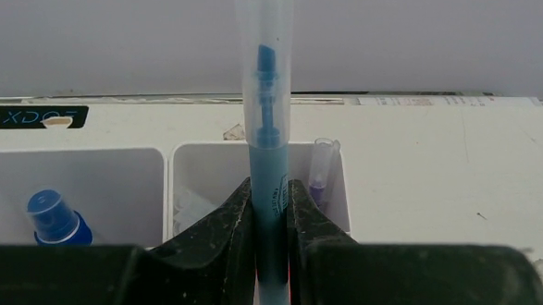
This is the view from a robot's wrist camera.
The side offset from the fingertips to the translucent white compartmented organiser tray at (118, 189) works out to 8.8 centimeters left.
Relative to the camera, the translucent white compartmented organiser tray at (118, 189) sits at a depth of 20.1 centimeters.
